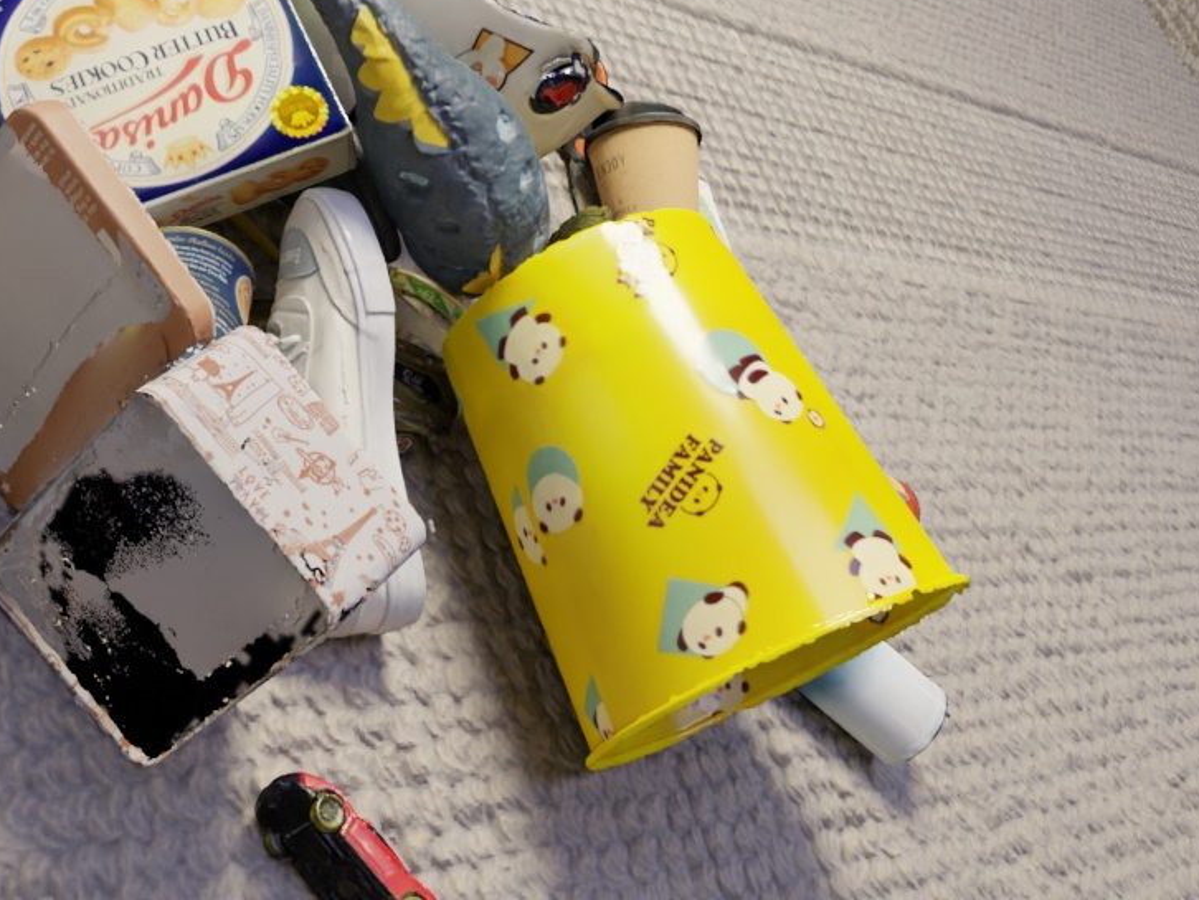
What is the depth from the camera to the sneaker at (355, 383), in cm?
80.7
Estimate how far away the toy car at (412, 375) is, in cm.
89.9
